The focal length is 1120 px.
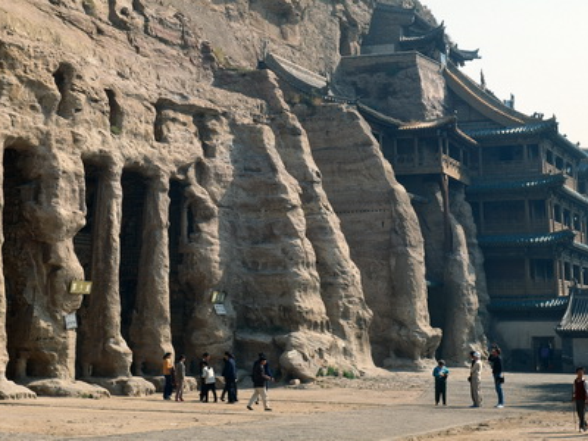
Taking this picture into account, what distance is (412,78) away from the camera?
51217 mm

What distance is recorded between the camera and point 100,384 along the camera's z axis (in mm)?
27213

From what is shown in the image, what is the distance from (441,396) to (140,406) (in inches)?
316

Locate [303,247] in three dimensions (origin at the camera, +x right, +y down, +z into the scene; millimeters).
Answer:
(284, 815, 33613)

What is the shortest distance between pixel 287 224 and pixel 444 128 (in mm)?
14820

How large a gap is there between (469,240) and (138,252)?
21413 millimetres

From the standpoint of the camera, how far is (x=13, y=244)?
2660cm

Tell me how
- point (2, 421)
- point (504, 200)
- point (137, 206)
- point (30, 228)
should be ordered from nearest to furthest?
point (2, 421) < point (30, 228) < point (137, 206) < point (504, 200)

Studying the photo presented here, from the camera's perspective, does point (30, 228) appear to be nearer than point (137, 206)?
Yes

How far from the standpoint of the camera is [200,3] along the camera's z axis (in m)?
37.9

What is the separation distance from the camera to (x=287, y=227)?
110 feet

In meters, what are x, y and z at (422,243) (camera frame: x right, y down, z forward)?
(4.62, 0.82, 40.54)

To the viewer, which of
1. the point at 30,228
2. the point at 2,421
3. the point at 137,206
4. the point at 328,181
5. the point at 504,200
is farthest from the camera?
the point at 504,200

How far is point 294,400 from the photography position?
86.2 feet

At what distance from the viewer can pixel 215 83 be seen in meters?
35.2

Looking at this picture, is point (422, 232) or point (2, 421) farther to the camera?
point (422, 232)

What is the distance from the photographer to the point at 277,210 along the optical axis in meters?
33.6

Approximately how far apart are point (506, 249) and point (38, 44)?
29.0 meters

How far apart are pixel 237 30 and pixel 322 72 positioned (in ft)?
24.4

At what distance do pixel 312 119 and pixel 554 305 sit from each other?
15.0 meters

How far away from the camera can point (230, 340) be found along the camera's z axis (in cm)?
3172

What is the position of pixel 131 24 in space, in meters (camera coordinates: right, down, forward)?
(-4.63, -5.59, 31.75)
